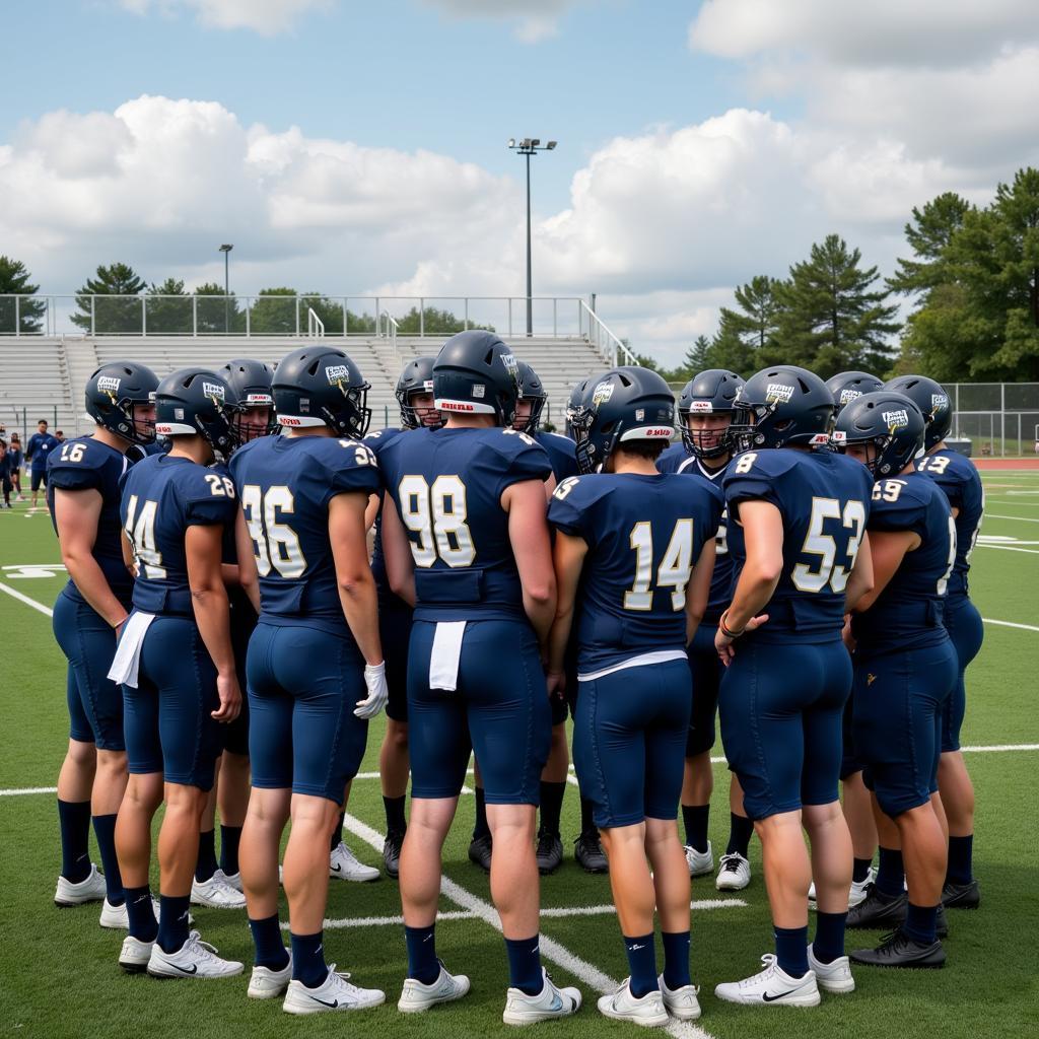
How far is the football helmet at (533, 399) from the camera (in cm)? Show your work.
Edges: (531, 366), (531, 435)
Physical span ≈ 35.2 cm
Span in pixels = 435 - 366 = 69 px
Focal length ≈ 1240 px
Distance from the camera = focal length · physical span / span in pixels = 1240 · 35.2 / 69 = 632.6 cm
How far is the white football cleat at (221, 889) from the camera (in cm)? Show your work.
Edges: (190, 895), (244, 895)
Physical span ≈ 23.9 cm
Span in pixels = 244 - 190 = 54 px
Distance from the camera = focal length · physical span / span in pixels = 1240 · 23.9 / 54 = 548.8 cm
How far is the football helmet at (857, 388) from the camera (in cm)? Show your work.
Edges: (833, 414), (883, 383)
Physical span ≈ 28.4 cm
Span in pixels = √((883 - 833)² + (414 - 383)²) = 59 px
Distance from the camera = focal length · physical span / span in pixels = 1240 · 28.4 / 59 = 596.9 cm
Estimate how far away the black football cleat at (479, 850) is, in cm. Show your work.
Edges: (487, 833), (485, 872)
Physical span ≈ 18.7 cm
Span in pixels = √((487 - 485)² + (872 - 833)²) = 39 px
Distance from the camera = focal length · physical span / span in pixels = 1240 · 18.7 / 39 = 594.6 cm
